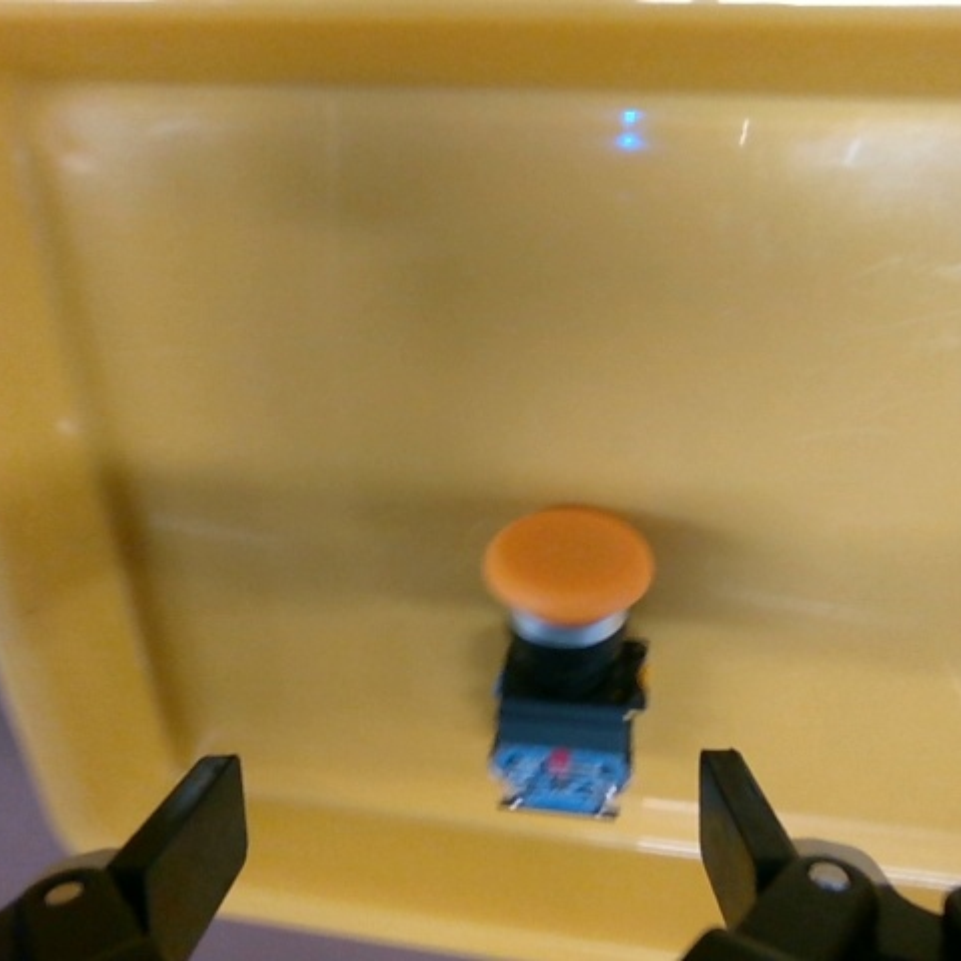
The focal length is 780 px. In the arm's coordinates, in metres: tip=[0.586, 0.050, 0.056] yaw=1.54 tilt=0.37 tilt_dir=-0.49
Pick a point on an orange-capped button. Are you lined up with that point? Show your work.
Orange-capped button: pixel (565, 565)
Spot straight below the gripper: (504, 654)
Gap right in the picture ≈ 0.015 m
Gap up in the picture ≈ 0.030 m
Picture right, in the arm's axes = (cos(yaw), sin(yaw)) = (cos(1.54), sin(1.54)) = (0.031, 1.000)
Picture up, in the arm's axes = (-sin(yaw), cos(yaw)) = (-1.000, 0.031)
Move = gap right * picture right + gap up * picture up = 0.015 * (0.031, 1.000) + 0.030 * (-1.000, 0.031) = (-0.030, 0.016) m
Target = tip + move = (0.586, 0.050) + (-0.030, 0.016) = (0.556, 0.066) m
Length of the move = sqrt((-0.030)^2 + 0.016^2) = 0.034 m
Lined up (within 0.02 m)? 0.034 >= 0.02, so no
